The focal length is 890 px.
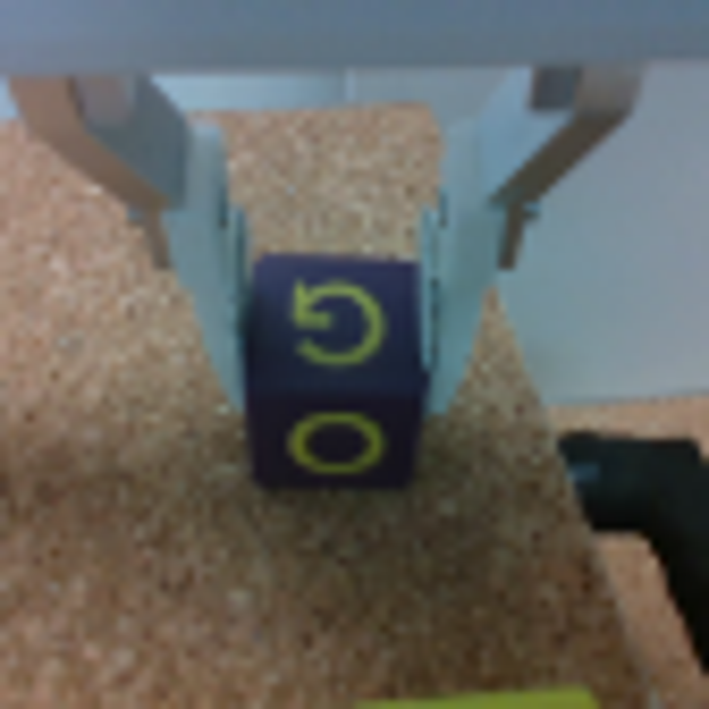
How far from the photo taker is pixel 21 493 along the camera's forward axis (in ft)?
0.64

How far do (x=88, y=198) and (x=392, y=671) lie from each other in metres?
0.18

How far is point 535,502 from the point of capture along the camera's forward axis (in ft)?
0.63

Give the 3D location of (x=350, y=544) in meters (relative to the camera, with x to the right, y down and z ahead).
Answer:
(-0.003, 0.039, 0.184)

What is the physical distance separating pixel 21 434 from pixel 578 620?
129mm

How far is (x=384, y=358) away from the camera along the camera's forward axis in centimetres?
18.8

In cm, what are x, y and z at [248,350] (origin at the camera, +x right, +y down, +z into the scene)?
(-2.4, -0.1, 18.8)

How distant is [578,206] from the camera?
0.40 meters

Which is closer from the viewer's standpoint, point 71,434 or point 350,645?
point 350,645

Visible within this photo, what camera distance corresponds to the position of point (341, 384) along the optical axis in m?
0.18

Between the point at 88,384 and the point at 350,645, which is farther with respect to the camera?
the point at 88,384

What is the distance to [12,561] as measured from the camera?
18.1 cm

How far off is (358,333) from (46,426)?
7.8cm

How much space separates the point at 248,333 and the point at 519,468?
0.07 meters

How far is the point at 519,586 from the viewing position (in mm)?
177

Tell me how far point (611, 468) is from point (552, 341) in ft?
0.62

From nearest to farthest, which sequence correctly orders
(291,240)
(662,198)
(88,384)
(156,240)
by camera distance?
(156,240)
(88,384)
(291,240)
(662,198)

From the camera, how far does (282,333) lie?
191 mm

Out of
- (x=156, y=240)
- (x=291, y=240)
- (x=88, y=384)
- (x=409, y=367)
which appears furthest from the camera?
(x=291, y=240)

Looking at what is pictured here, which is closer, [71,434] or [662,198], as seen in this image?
[71,434]

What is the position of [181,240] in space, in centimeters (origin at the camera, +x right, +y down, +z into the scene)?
(-3.3, -2.1, 15.9)

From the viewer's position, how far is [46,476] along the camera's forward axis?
0.646 feet

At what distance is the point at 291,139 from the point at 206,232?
0.507 ft
